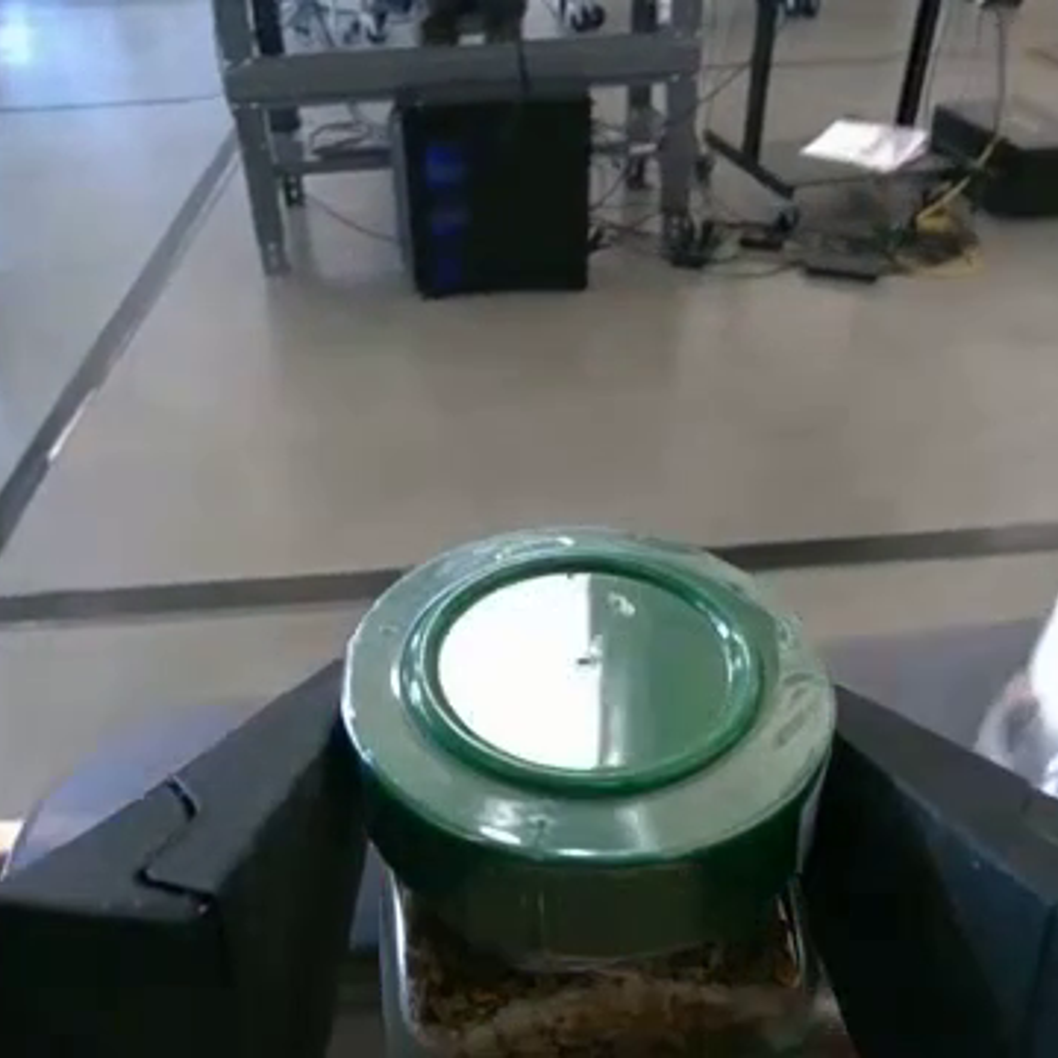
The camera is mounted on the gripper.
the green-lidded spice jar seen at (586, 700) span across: 1.6 inches
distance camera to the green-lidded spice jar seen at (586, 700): 3.4 inches
